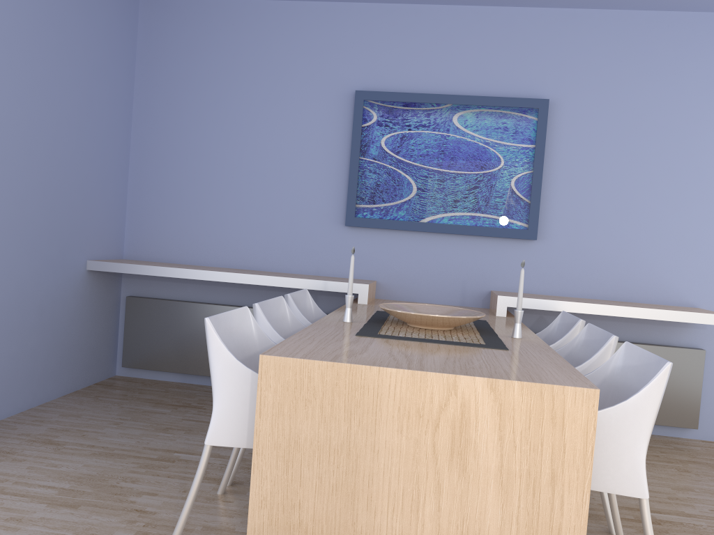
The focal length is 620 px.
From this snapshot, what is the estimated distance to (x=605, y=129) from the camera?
3.97 m

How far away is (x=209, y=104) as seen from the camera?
4309 millimetres

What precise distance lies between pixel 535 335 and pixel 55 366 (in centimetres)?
279

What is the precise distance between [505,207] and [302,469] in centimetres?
260

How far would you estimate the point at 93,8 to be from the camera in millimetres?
3804

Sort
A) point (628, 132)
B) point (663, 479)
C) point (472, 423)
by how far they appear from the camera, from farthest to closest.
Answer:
point (628, 132) > point (663, 479) > point (472, 423)

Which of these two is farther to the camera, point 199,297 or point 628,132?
point 199,297

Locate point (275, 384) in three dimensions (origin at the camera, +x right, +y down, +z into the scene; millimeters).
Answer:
(-250, 356, 1887)

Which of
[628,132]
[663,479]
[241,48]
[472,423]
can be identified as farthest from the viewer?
[241,48]

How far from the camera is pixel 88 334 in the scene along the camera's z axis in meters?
4.05

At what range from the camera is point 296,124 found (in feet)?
13.9

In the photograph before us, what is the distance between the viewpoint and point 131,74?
4.32m

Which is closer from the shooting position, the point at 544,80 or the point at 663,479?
the point at 663,479

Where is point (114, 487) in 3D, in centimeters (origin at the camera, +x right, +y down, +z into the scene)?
(-100, 91, 254)

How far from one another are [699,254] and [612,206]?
615 millimetres

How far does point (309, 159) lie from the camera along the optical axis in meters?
4.23

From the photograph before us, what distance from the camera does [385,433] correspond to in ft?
6.06

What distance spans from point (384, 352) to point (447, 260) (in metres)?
2.11

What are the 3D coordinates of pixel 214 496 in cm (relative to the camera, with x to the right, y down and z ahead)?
(-59, 94, 254)

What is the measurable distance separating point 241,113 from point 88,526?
9.47 ft

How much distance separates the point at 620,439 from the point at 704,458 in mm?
2109

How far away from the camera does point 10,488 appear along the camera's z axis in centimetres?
246

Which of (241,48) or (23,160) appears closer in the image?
(23,160)
